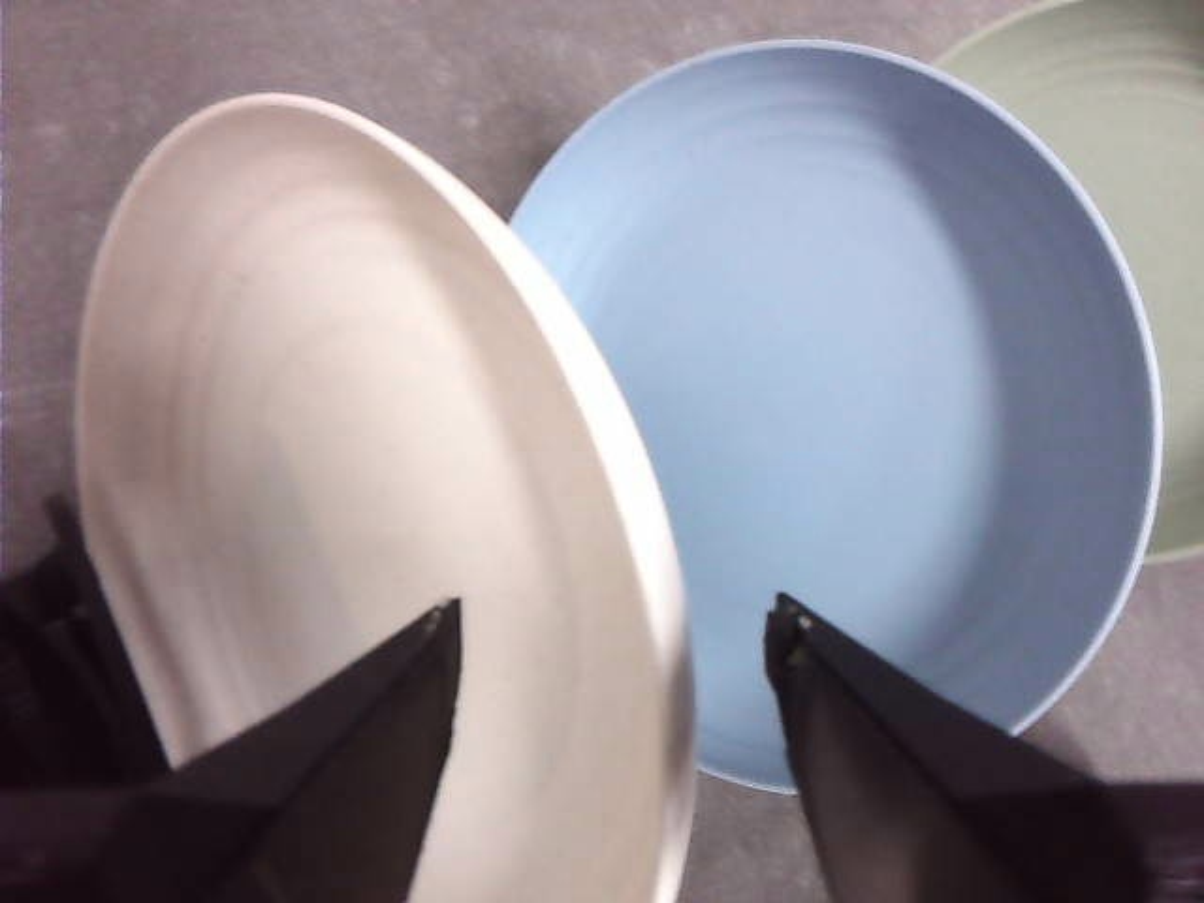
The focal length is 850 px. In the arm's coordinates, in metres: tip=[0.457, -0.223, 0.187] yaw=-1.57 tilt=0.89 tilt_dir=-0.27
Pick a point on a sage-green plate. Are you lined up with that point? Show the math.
Sage-green plate: pixel (1101, 76)
Spot straight below the gripper: (615, 625)
Offset right in the image ≈ 0.191 m
Offset up in the image ≈ 0.224 m
Image right, in the arm's axes = (cos(yaw), sin(yaw)) = (cos(-1.57), sin(-1.57)) = (0.001, -1.000)
Image up, in the arm's axes = (-sin(yaw), cos(yaw)) = (1.000, 0.001)
Move = offset right · image right + offset up · image up = 0.191 · (0.001, -1.000) + 0.224 · (1.000, 0.001) = (0.224, -0.191) m
Target = tip + move = (0.457, -0.223) + (0.224, -0.191) = (0.681, -0.414) m
Length of the move = √(0.224² + (-0.191)²) = 0.294 m
Lined up (within 0.02 m)? 0.294 ≥ 0.02, so no
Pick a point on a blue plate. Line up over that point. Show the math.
Blue plate: pixel (855, 300)
Spot straight below the gripper: (615, 625)
Offset right in the image ≈ 0.083 m
Offset up in the image ≈ 0.111 m
Image right, in the arm's axes = (cos(yaw), sin(yaw)) = (cos(-1.57), sin(-1.57)) = (0.001, -1.000)
Image up, in the arm's axes = (-sin(yaw), cos(yaw)) = (1.000, 0.001)
Move = offset right · image right + offset up · image up = 0.083 · (0.001, -1.000) + 0.111 · (1.000, 0.001) = (0.111, -0.083) m
Target = tip + move = (0.457, -0.223) + (0.111, -0.083) = (0.568, -0.306) m
Length of the move = √(0.111² + (-0.083)²) = 0.139 m
Already lined up (within 0.02 m)? 0.139 ≥ 0.02, so no
